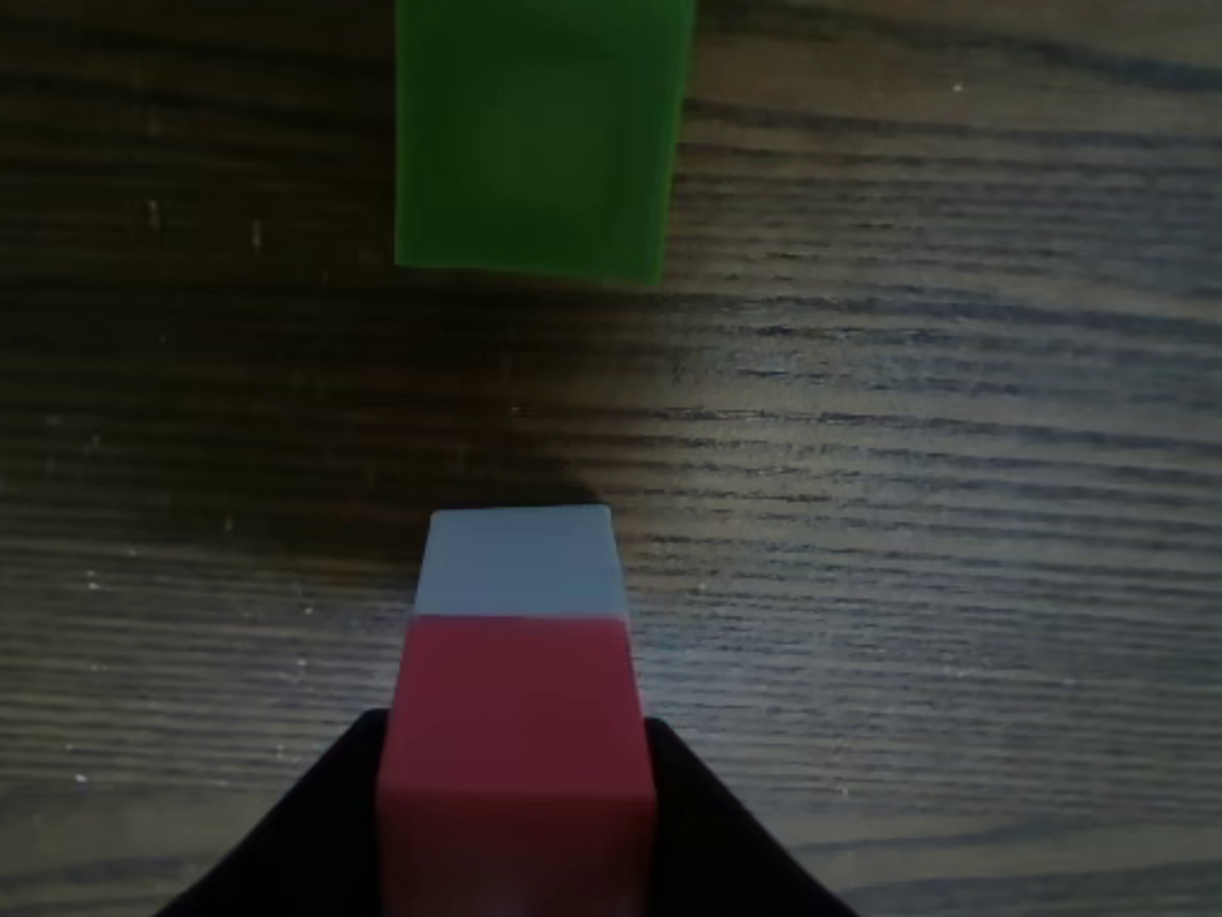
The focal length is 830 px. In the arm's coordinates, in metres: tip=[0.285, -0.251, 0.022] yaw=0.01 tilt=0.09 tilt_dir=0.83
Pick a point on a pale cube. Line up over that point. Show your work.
Pale cube: pixel (518, 561)
Going straight down, the gripper lands at: (505, 765)
Offset right in the picture ≈ 0.001 m
Offset up in the picture ≈ 0.016 m
Picture right, in the arm's axes = (cos(yaw), sin(yaw)) = (cos(0.01), sin(0.01)) = (1.000, 0.010)
Picture up, in the arm's axes = (-sin(yaw), cos(yaw)) = (-0.010, 1.000)
Move = offset right · picture right + offset up · picture up = 0.001 · (1.000, 0.010) + 0.016 · (-0.010, 1.000) = (0.001, 0.016) m
Goal = tip + move = (0.285, -0.251) + (0.001, 0.016) = (0.286, -0.235) m
Length of the move = √(0.001² + 0.016²) = 0.016 m
Lined up before moving (within 0.02 m)? 0.016 < 0.02, so yes
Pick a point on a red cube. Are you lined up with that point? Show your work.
Red cube: pixel (515, 727)
Going straight down, the gripper lands at: (505, 765)
Offset right in the picture ≈ 0.001 m
Offset up in the picture ≈ 0.015 m
Picture right, in the arm's axes = (cos(yaw), sin(yaw)) = (cos(0.01), sin(0.01)) = (1.000, 0.010)
Picture up, in the arm's axes = (-sin(yaw), cos(yaw)) = (-0.010, 1.000)
Move = offset right · picture right + offset up · picture up = 0.001 · (1.000, 0.010) + 0.015 · (-0.010, 1.000) = (0.001, 0.015) m
Goal = tip + move = (0.285, -0.251) + (0.001, 0.015) = (0.286, -0.236) m
Length of the move = √(0.001² + 0.015²) = 0.015 m
Lined up (within 0.02 m)? 0.015 < 0.02, so yes
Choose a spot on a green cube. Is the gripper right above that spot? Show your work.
Green cube: pixel (535, 128)
Going straight down, the gripper lands at: (505, 765)
Offset right in the picture ≈ 0.003 m
Offset up in the picture ≈ 0.069 m
Picture right, in the arm's axes = (cos(yaw), sin(yaw)) = (cos(0.01), sin(0.01)) = (1.000, 0.010)
Picture up, in the arm's axes = (-sin(yaw), cos(yaw)) = (-0.010, 1.000)
Move = offset right · picture right + offset up · picture up = 0.003 · (1.000, 0.010) + 0.069 · (-0.010, 1.000) = (0.002, 0.069) m
Goal = tip + move = (0.285, -0.251) + (0.002, 0.069) = (0.287, -0.182) m
Length of the move = √(0.002² + 0.069²) = 0.069 m
Lined up (within 0.02 m)? 0.069 ≥ 0.02, so no
